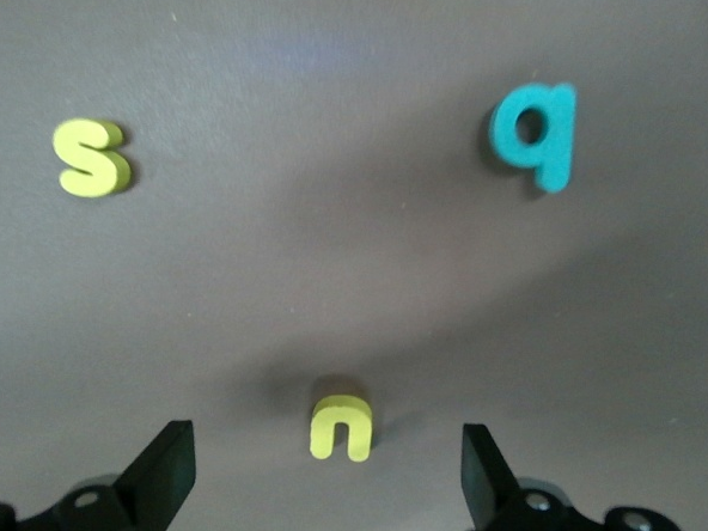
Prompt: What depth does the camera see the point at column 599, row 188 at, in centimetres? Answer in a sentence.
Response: The point at column 599, row 188 lies at roughly 15.2cm from the camera.

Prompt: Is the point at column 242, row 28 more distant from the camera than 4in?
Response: Yep

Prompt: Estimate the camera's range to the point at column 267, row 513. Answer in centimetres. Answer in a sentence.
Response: The distance between the lens and the point at column 267, row 513 is 19.4cm.

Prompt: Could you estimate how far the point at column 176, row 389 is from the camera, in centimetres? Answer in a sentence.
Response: The point at column 176, row 389 sits 18.0cm from the camera.

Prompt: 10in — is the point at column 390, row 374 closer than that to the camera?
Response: Yep

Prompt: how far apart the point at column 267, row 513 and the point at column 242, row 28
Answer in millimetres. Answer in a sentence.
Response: Going straight from the point at column 267, row 513 to the point at column 242, row 28 covers 186mm.

